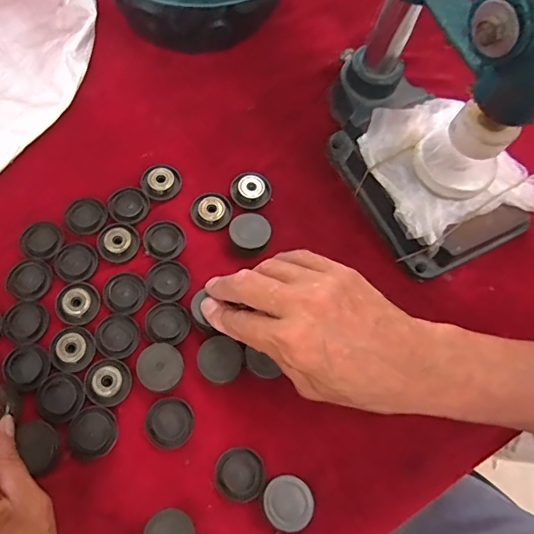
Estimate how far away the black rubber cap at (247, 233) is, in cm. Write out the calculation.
Endpoints: (228, 233), (271, 233)
True span ≈ 3.4 cm
Apparent span = 271 - 228 = 43 px
Focal length ≈ 480 px
Depth = focal length * true span / apparent span = 480 * 3.4 / 43 = 38.0 cm
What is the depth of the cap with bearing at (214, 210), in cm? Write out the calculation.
Endpoints: (190, 212), (231, 212)
True span ≈ 3.4 cm
Apparent span = 231 - 190 = 41 px
Depth = focal length * true span / apparent span = 480 * 3.4 / 41 = 39.8 cm
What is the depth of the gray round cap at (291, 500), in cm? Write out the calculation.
Endpoints: (289, 474), (289, 533)
True span ≈ 3.9 cm
Apparent span = 533 - 474 = 59 px
Depth = focal length * true span / apparent span = 480 * 3.9 / 59 = 31.7 cm
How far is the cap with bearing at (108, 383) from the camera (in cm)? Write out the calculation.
Endpoints: (108, 358), (108, 407)
True span ≈ 3.5 cm
Apparent span = 407 - 358 = 49 px
Depth = focal length * true span / apparent span = 480 * 3.5 / 49 = 34.3 cm
